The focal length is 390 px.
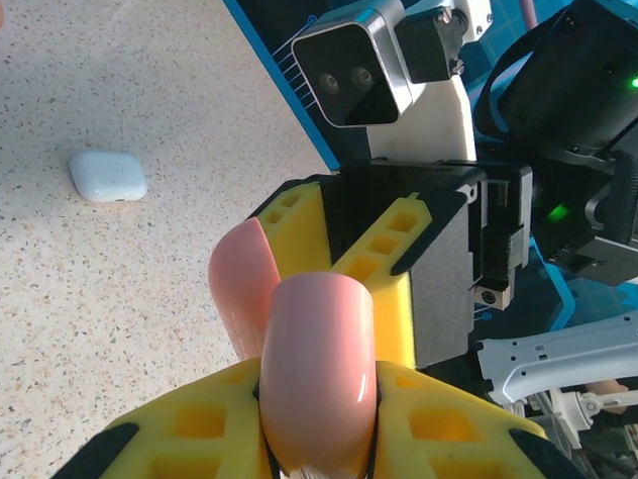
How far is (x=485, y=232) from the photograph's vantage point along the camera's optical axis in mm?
150

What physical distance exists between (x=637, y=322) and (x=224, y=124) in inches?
20.03

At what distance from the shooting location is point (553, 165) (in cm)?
21.2

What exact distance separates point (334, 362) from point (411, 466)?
1.8 cm

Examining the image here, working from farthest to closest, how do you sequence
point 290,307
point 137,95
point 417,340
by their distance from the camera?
point 137,95 > point 417,340 > point 290,307

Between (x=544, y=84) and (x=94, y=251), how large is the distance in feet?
1.037

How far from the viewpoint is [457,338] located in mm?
138

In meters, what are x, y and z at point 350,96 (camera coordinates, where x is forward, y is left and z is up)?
(0.158, -0.013, 0.057)

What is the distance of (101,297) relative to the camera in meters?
0.294

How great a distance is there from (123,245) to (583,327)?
462mm

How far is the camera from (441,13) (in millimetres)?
135

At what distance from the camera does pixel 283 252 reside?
159 millimetres

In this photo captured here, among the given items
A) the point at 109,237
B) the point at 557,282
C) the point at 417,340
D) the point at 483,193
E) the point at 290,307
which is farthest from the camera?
the point at 557,282

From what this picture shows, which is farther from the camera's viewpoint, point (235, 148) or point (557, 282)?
point (557, 282)

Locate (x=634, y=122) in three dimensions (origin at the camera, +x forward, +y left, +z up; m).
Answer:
(0.179, -0.145, 0.054)

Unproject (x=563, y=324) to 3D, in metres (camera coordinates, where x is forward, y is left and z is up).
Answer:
(0.708, -0.444, -0.155)

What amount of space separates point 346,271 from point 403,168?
2.42 inches

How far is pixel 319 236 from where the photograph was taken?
6.85 inches

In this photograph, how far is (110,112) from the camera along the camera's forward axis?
0.369 metres

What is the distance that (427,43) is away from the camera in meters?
0.136

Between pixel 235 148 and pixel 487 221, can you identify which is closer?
pixel 487 221

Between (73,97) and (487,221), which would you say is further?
(73,97)

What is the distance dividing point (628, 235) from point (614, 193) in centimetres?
2.5
